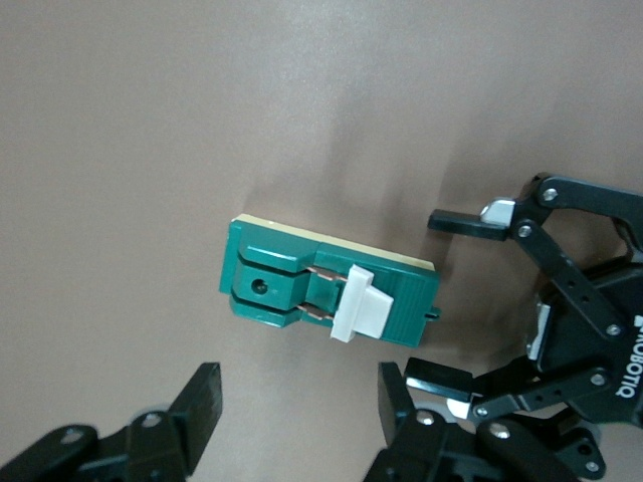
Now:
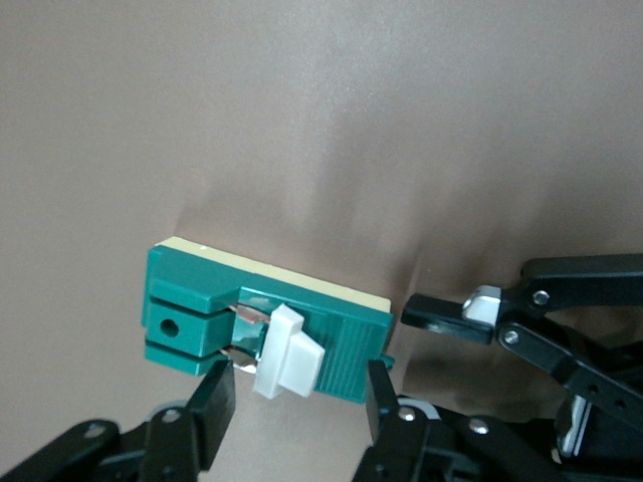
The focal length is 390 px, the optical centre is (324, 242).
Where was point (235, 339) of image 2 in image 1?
[309, 298]
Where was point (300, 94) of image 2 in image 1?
[360, 90]
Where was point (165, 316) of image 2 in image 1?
[255, 277]
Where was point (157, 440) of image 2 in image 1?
on the gripper
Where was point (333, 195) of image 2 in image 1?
[385, 174]
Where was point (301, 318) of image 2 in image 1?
[372, 274]
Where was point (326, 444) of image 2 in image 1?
[373, 392]
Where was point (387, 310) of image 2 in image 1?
[433, 269]
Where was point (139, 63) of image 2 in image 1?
[215, 63]
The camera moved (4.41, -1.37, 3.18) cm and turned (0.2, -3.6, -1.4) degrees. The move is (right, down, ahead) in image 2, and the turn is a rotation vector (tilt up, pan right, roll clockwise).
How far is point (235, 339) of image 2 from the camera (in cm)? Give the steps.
Match in image 1: (309, 298)
Lens distortion: small
With the camera's turn undone = (309, 298) rotated by (-0.2, 3.6, 1.4) degrees = (332, 299)
Parallax in x = 332 - 235 = 97 px
Pixels from centre = 332 - 324 = 8 px
Depth = (focal length · move right - pixels from centre · move ahead) / parallax = (390 · 4.41 - 8 · 3.18) / 97 = (1719.9 - 25.44) / 97 = 1694.46 / 97 = 17.5 cm
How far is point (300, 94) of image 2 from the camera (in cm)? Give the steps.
Match in image 1: (360, 90)
Lens distortion: small
With the camera's turn undone = (360, 90) rotated by (-0.2, 3.6, 1.4) degrees = (389, 92)
Parallax in x = 389 - 300 = 89 px
Pixels from centre = 389 - 324 = 65 px
Depth = (focal length · move right - pixels from centre · move ahead) / parallax = (390 · 4.41 - 65 · 3.18) / 89 = (1719.9 - 206.7) / 89 = 1513.2 / 89 = 17.0 cm
